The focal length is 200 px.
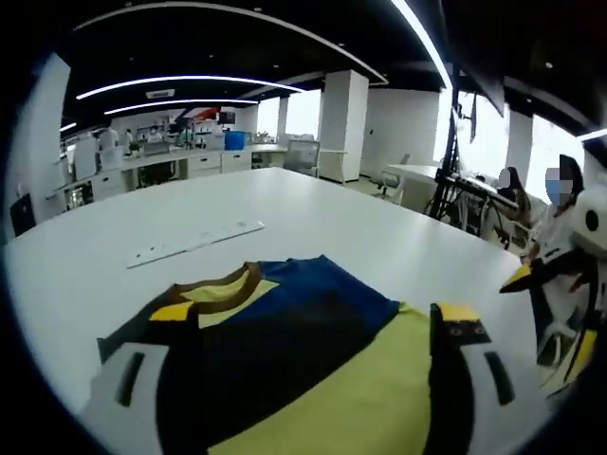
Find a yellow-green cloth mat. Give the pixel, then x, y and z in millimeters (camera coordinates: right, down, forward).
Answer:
(379, 384), at (63, 150, 133)

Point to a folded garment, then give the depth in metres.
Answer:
[285,327], 0.190 metres

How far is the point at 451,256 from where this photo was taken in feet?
1.160

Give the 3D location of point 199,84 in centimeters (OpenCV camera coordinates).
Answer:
(-337.6, -413.5, 420.4)

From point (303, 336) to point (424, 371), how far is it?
0.136m

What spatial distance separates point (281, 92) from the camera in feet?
18.556

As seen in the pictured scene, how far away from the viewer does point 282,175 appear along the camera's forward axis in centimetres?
90.0

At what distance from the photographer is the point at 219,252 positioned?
0.314 m

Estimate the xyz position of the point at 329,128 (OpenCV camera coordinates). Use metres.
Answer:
(0.394, -2.181, 4.250)

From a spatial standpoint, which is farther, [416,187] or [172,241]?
[416,187]

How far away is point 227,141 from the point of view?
7.682 feet

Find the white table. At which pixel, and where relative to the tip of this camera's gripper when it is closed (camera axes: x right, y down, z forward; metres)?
[313, 223], offset (0.005, -0.050, 0.328)

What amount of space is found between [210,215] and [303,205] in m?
0.254

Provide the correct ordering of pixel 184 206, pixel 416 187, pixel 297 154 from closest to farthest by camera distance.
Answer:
pixel 184 206 < pixel 416 187 < pixel 297 154

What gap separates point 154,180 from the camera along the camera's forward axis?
2228 mm

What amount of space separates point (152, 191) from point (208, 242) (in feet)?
1.716

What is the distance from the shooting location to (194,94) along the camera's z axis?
15.347ft

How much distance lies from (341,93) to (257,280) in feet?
15.289

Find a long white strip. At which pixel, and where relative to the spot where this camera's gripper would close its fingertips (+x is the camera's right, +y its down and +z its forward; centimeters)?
(193, 243), offset (-21.8, -1.3, 20.1)

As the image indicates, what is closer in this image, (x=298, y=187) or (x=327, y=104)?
(x=298, y=187)

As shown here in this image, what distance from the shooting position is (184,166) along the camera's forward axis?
1918 mm
